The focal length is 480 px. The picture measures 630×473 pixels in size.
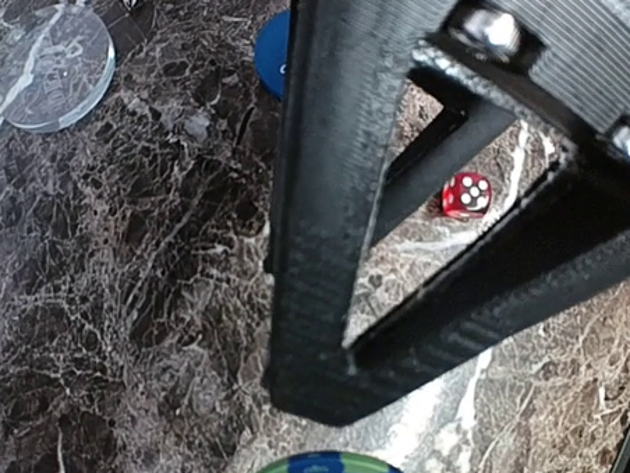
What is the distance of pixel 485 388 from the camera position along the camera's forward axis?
186 mm

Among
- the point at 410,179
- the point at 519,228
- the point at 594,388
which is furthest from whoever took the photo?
the point at 594,388

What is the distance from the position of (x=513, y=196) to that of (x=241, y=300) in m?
0.125

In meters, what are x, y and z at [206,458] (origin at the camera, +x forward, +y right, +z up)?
(0.169, -0.042, -0.086)

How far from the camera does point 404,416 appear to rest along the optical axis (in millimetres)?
180

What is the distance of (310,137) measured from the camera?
0.159ft

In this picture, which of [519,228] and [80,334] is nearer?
[519,228]

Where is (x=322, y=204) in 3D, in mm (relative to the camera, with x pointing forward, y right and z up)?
(54, 1, 4)

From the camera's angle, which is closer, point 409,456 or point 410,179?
point 410,179

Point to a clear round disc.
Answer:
(53, 67)

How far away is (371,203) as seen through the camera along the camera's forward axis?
0.053 m

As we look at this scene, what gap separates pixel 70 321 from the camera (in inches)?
6.70

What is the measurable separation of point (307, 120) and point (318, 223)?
0.043ft

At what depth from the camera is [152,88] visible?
0.613 feet

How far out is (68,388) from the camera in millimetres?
166

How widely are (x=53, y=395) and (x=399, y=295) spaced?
14.6cm

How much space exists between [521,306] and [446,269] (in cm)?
1.4

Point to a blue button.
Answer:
(273,52)

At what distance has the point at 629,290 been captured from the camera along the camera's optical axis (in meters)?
0.201
